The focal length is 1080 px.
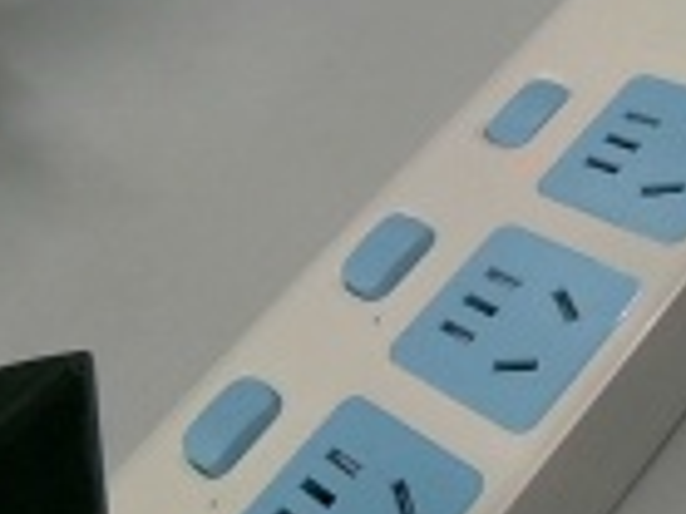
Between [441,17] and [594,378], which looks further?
[441,17]

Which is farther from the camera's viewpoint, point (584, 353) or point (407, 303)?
point (407, 303)

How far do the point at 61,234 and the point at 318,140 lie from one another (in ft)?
0.260

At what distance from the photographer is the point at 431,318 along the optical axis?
0.617ft

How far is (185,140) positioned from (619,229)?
16.5 cm

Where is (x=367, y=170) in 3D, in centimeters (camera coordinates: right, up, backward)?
(0.7, 2.1, -27.1)

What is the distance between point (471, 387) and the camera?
0.572 feet

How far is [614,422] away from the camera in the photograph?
169 mm

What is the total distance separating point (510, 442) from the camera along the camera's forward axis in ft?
0.538

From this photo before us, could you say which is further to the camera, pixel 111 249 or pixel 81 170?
pixel 81 170

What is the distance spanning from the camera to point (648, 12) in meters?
0.216

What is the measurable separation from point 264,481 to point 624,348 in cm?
6.4

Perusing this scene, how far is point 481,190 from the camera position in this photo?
0.670ft

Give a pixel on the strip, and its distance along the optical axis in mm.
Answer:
(525, 328), 177 mm

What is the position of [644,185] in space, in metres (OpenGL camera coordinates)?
(0.054, 0.013, -0.186)

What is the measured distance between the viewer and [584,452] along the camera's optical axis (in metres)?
0.166

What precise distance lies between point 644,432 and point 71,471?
114mm

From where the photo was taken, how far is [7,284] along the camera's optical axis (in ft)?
1.018
